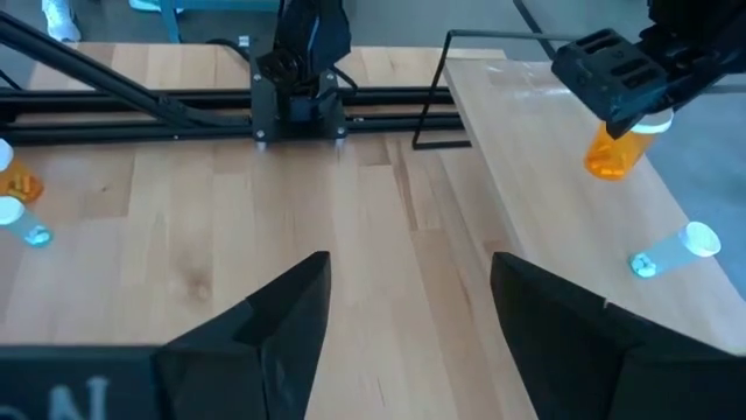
On a round trip from its current spot to the white cap at (12, 205) and back, does the gripper's return leg head left in the camera view? -> No.
Which of the white cap at (12, 205) or the orange bottle at (612, 156) could be slid right, as the camera sees it, without getting any closer to the other? -> The orange bottle.
Does the right half of the photo contain less or more of the orange bottle at (612, 156) than the left half? -> More.
